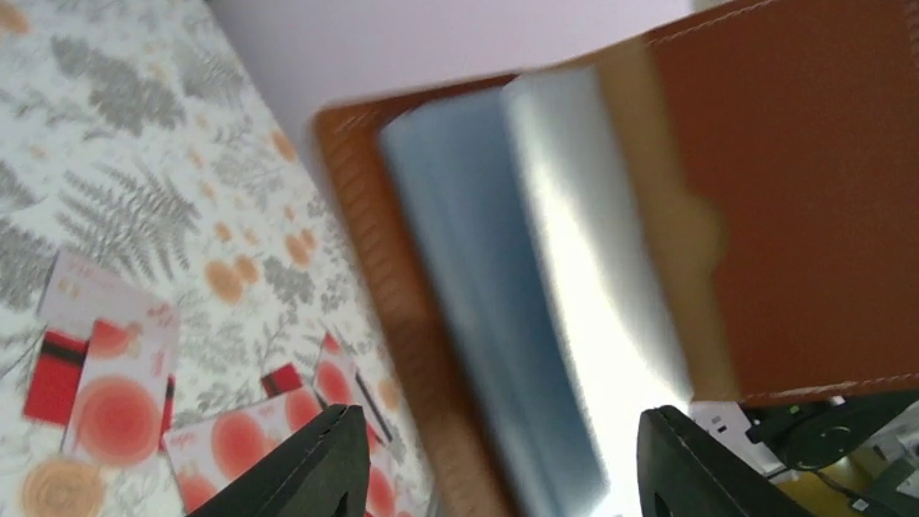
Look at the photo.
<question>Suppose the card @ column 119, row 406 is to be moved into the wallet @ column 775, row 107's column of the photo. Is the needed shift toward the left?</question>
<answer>no</answer>
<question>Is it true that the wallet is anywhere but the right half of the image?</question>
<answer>no</answer>
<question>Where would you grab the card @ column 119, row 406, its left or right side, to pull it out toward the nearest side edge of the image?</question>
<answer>left</answer>
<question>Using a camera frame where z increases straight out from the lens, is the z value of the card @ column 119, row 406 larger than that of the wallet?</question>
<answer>yes</answer>
